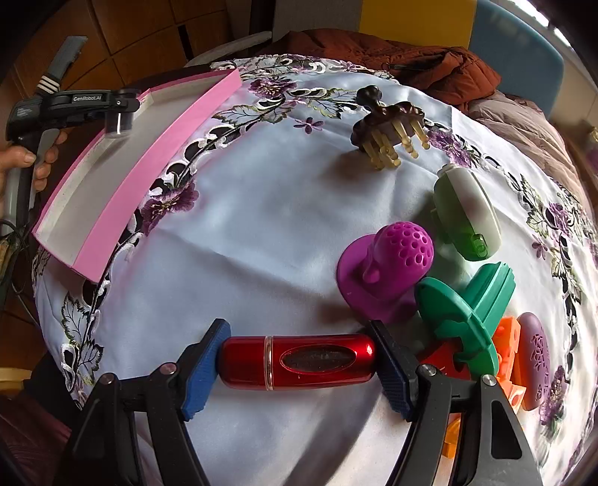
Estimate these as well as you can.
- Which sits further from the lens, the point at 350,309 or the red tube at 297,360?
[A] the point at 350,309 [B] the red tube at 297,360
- A
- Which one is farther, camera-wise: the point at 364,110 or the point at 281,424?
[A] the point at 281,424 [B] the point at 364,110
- B
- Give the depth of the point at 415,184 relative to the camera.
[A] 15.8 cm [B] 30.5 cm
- A
